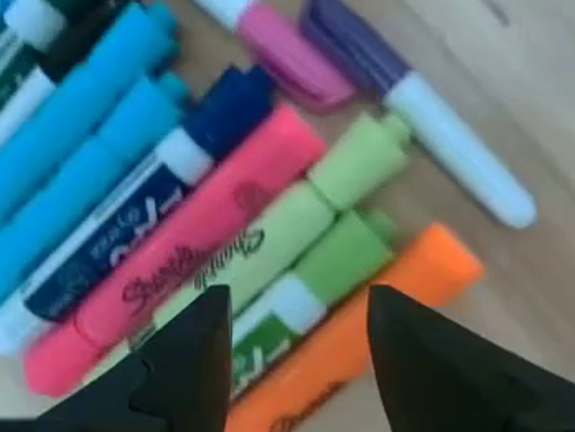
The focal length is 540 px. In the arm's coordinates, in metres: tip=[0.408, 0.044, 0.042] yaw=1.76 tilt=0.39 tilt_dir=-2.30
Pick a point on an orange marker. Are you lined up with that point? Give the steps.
Orange marker: at (338, 348)
Going straight down, the gripper lands at: (322, 269)
Gap right in the image ≈ 0.005 m
Gap up in the image ≈ -0.022 m
Image right, in the arm's axes = (cos(yaw), sin(yaw)) = (cos(1.76), sin(1.76)) = (-0.188, 0.982)
Image up, in the arm's axes = (-sin(yaw), cos(yaw)) = (-0.982, -0.188)
Move = gap right × image right + gap up × image up = 0.005 × (-0.188, 0.982) + (-0.022) × (-0.982, -0.188) = (0.021, 0.009) m
New position = tip + move = (0.408, 0.044) + (0.021, 0.009) = (0.429, 0.053) m
Length of the move = √(0.021² + 0.009²) = 0.023 m
Lined up (within 0.02 m)? 0.023 ≥ 0.02, so no
